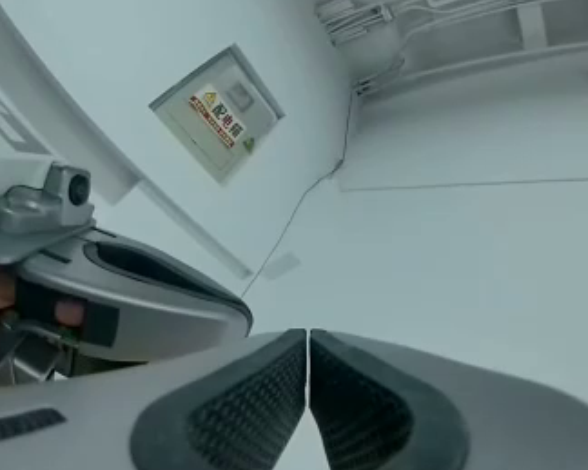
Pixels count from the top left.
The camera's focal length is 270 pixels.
Looking through the camera, the point at (331, 240) is about 135 centimeters away.
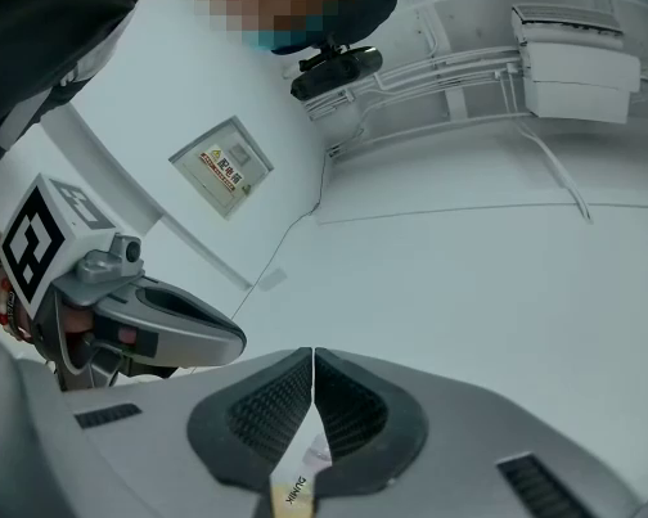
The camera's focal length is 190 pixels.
Looking through the camera, the point at (413, 230) is about 100 centimeters away.
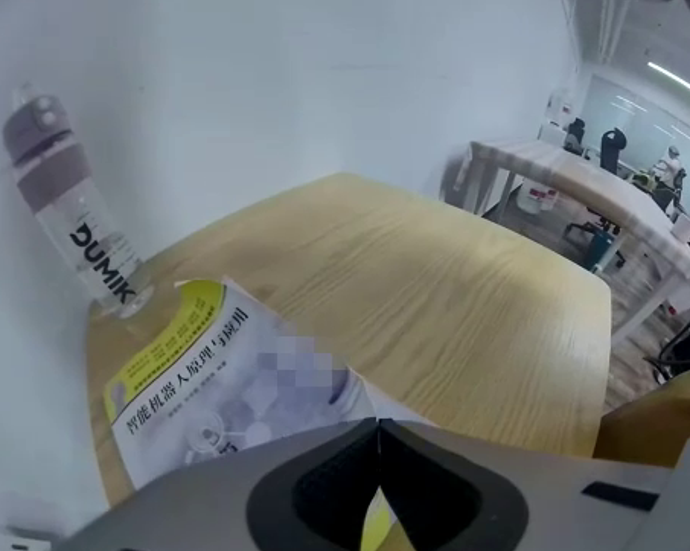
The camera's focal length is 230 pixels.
Looking through the camera, the point at (584, 219) is about 190 centimeters away.
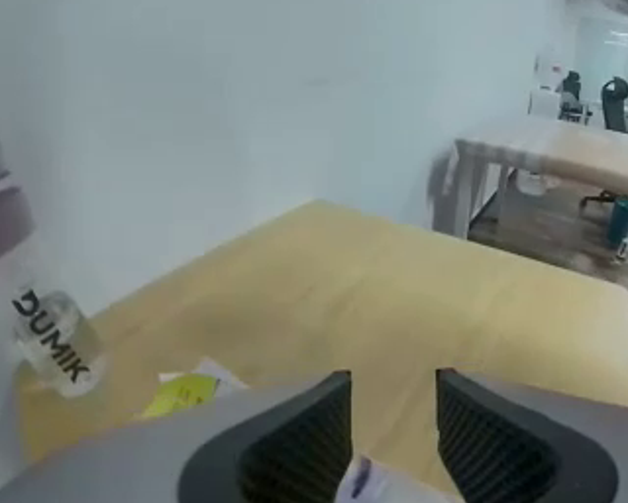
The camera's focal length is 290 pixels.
Looking through the camera, the point at (328, 166) is about 66 centimeters away.
